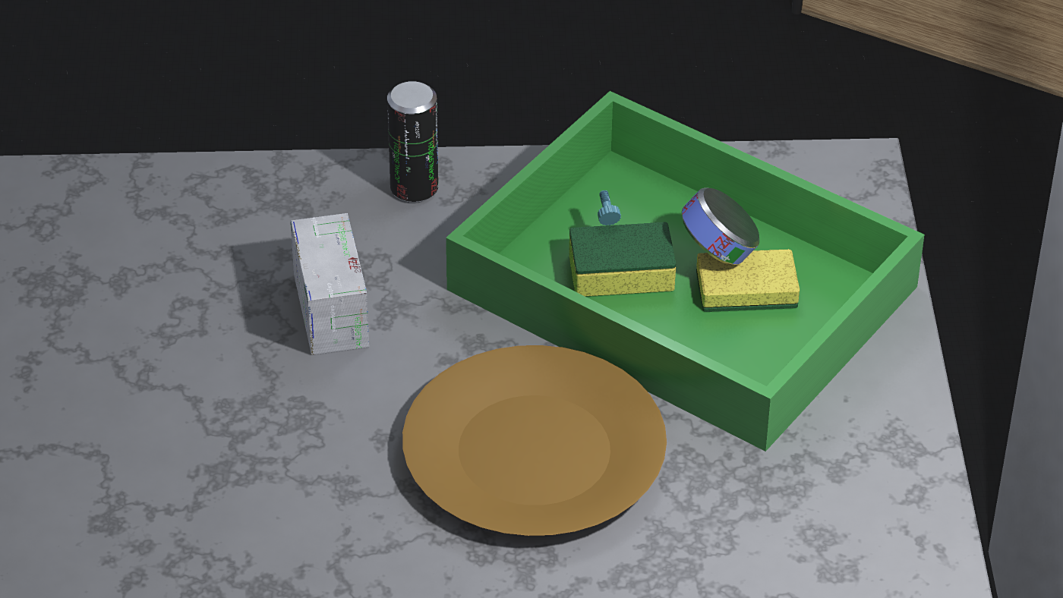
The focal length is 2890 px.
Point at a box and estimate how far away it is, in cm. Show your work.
Pixel: (329, 284)
Edges: (316, 217), (344, 350)
Span in the image = sqrt((344 - 316)^2 + (350 - 217)^2) = 136 px
Physical span ≈ 14.5 cm
Distance from the camera = focal length * physical span / span in the image = 2890 * 14.5 / 136 = 308.1 cm
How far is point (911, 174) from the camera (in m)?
4.300
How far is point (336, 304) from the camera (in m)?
2.944
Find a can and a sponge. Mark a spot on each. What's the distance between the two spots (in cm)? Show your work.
Can: at (720, 226), depth ≈ 299.3 cm
Sponge: at (749, 282), depth ≈ 302.8 cm
Gap across the image ≈ 6.6 cm
Depth gap = 302.8 - 299.3 = 3.5 cm
Total distance = sqrt(gap across the image^2 + depth gap^2) = sqrt(6.6^2 + 3.5^2) = 7.5 cm
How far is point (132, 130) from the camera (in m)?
4.361
